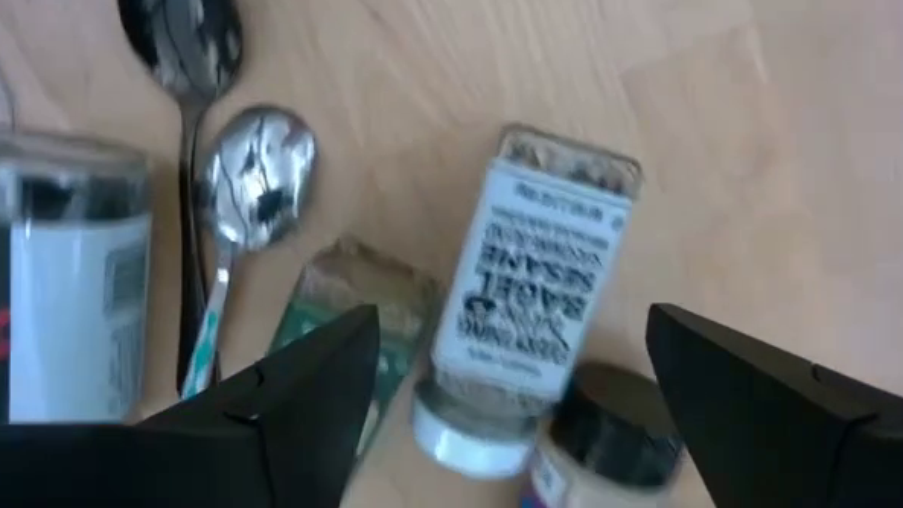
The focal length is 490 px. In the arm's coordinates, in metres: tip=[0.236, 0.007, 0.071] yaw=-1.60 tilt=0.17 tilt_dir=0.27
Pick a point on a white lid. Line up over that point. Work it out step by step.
White lid: pixel (486, 458)
Going straight down, the gripper lands at: (505, 277)
Offset right in the picture ≈ -0.004 m
Offset up in the picture ≈ -0.059 m
Picture right, in the arm's axes = (cos(yaw), sin(yaw)) = (cos(-1.60), sin(-1.60)) = (-0.029, -1.000)
Picture up, in the arm's axes = (-sin(yaw), cos(yaw)) = (1.000, -0.029)
Move = offset right × picture right + offset up × picture up = -0.004 × (-0.029, -1.000) + (-0.059) × (1.000, -0.029) = (-0.059, 0.006) m
New position = tip + move = (0.236, 0.007) + (-0.059, 0.006) = (0.177, 0.013) m
Distance to move = √((-0.059)² + 0.006²) = 0.059 m
Lined up before the move (within 0.02 m)? 0.059 ≥ 0.02, so no
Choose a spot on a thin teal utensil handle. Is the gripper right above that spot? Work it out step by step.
Thin teal utensil handle: pixel (206, 347)
Going straight down, the gripper lands at: (505, 277)
Offset right in the picture ≈ -0.108 m
Offset up in the picture ≈ -0.035 m
Picture right, in the arm's axes = (cos(yaw), sin(yaw)) = (cos(-1.60), sin(-1.60)) = (-0.029, -1.000)
Picture up, in the arm's axes = (-sin(yaw), cos(yaw)) = (1.000, -0.029)
Move = offset right × picture right + offset up × picture up = -0.108 × (-0.029, -1.000) + (-0.035) × (1.000, -0.029) = (-0.032, 0.109) m
New position = tip + move = (0.236, 0.007) + (-0.032, 0.109) = (0.204, 0.116) m
Distance to move = √((-0.032)² + 0.109²) = 0.114 m
Lined up (within 0.02 m)? 0.114 ≥ 0.02, so no
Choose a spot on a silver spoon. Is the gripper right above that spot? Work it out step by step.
Silver spoon: pixel (253, 180)
Going straight down, the gripper lands at: (505, 277)
Offset right in the picture ≈ -0.087 m
Offset up in the picture ≈ 0.025 m
Picture right, in the arm's axes = (cos(yaw), sin(yaw)) = (cos(-1.60), sin(-1.60)) = (-0.029, -1.000)
Picture up, in the arm's axes = (-sin(yaw), cos(yaw)) = (1.000, -0.029)
Move = offset right × picture right + offset up × picture up = -0.087 × (-0.029, -1.000) + 0.025 × (1.000, -0.029) = (0.028, 0.086) m
New position = tip + move = (0.236, 0.007) + (0.028, 0.086) = (0.264, 0.093) m
Distance to move = √(0.028² + 0.086²) = 0.090 m
Lined up (within 0.02 m)? 0.090 ≥ 0.02, so no
